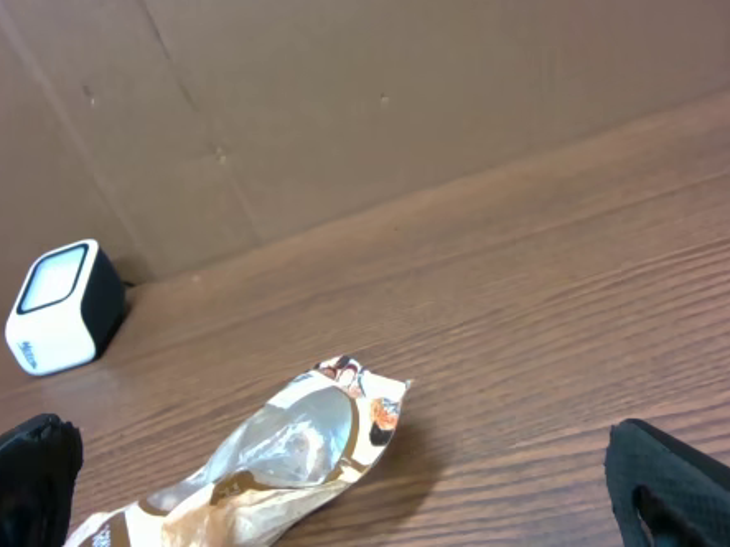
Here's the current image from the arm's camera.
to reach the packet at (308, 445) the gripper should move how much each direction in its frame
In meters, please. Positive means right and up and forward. [-0.023, -0.133, +0.134]
